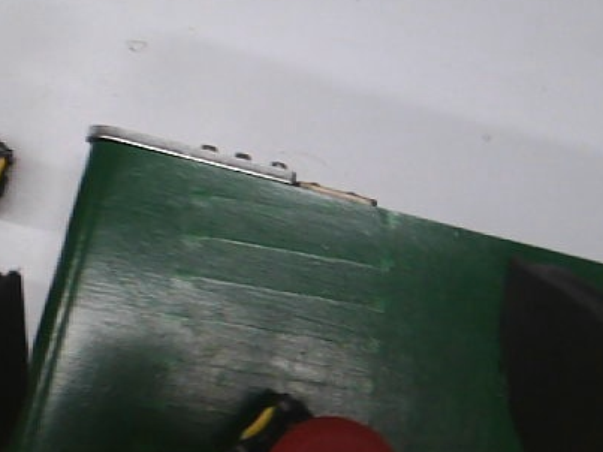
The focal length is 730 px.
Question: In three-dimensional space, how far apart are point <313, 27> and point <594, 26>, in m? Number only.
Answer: 0.153

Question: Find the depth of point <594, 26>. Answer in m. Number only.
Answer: 0.395

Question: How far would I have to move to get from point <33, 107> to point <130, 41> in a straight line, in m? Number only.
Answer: 0.056

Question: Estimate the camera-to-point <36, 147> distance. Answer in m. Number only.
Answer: 0.328

